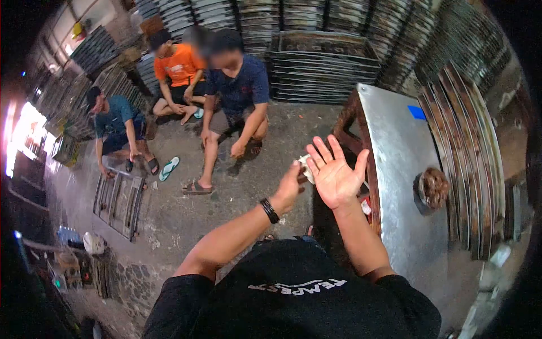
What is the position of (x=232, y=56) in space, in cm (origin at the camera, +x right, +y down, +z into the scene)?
(-22.4, -59.0, 78.3)

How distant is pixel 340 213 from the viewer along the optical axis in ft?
1.052

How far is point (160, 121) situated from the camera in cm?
149.0

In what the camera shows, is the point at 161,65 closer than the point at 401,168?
No

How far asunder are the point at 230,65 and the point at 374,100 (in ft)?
2.647

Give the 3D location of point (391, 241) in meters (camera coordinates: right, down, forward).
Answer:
(0.412, 0.262, 0.465)

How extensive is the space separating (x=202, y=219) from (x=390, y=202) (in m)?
1.273

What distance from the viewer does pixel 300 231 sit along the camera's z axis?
1.287m

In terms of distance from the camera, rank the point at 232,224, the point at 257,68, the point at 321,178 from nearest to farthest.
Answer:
the point at 232,224, the point at 321,178, the point at 257,68

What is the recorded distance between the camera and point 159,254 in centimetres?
110.3

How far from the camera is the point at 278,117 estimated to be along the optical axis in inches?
61.98

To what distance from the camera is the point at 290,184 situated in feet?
1.242

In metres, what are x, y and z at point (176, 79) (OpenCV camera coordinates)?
(-0.869, -0.771, 1.232)

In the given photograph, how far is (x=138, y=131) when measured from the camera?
119.4cm

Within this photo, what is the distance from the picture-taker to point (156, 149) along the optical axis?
1386 millimetres

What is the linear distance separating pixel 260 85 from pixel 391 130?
30.15 inches

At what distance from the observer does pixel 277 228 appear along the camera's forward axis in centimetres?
122.7

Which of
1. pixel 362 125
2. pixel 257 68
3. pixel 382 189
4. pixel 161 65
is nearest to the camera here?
pixel 382 189

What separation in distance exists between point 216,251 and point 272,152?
1.249 meters

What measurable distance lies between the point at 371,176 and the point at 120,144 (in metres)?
1.901

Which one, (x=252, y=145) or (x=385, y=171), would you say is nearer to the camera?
(x=385, y=171)

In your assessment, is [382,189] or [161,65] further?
[161,65]

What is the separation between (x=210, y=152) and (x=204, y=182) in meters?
0.262
